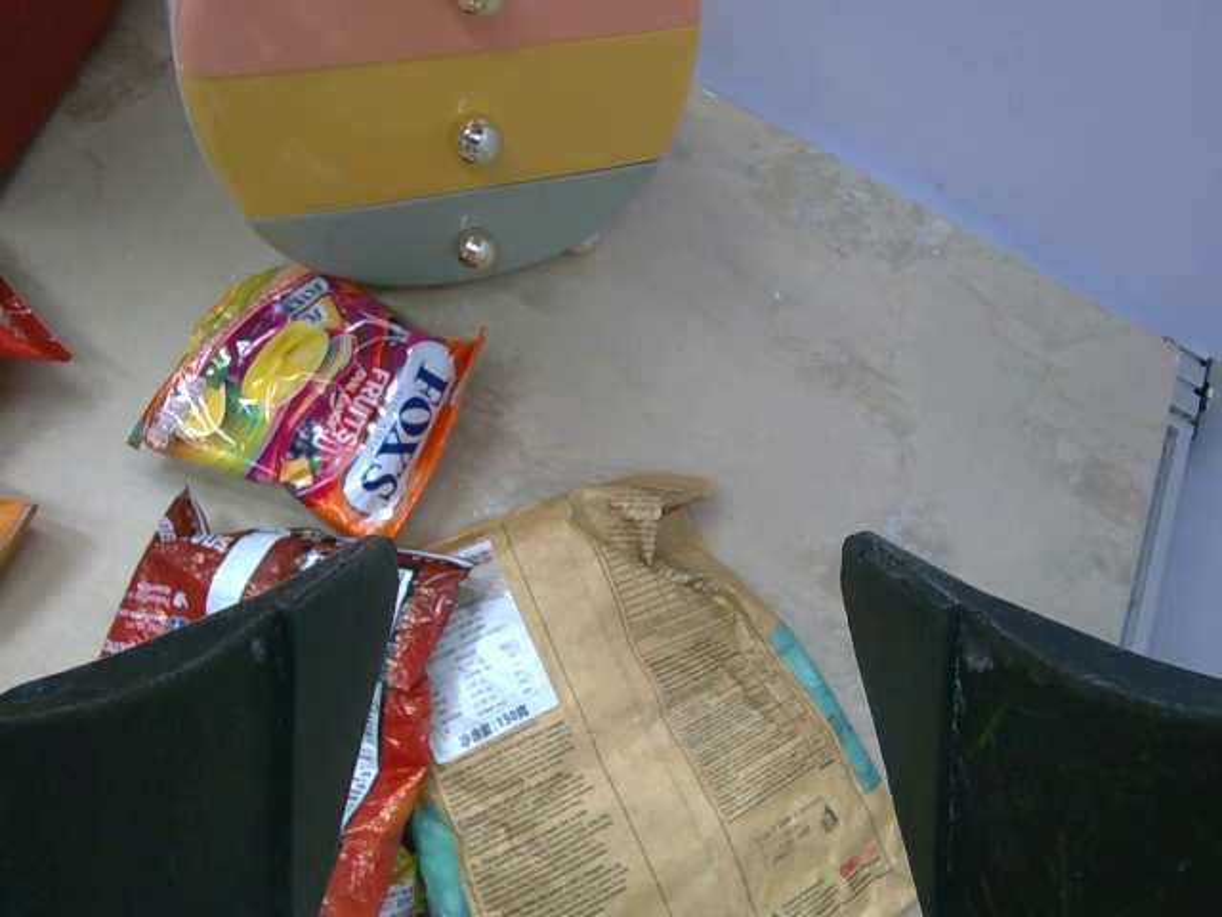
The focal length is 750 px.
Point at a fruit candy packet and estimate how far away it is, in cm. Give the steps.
Location: (302, 390)
Edges: (190, 343), (441, 446)
Size in pixels = sqrt((441 - 190)^2 + (446 - 343)^2) = 271 px
Physical size ≈ 14.1 cm
Distance = focal length * physical size / size in pixels = 750 * 14.1 / 271 = 39.0 cm
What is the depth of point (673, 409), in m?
0.462
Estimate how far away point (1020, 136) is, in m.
0.514
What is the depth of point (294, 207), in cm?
35.3
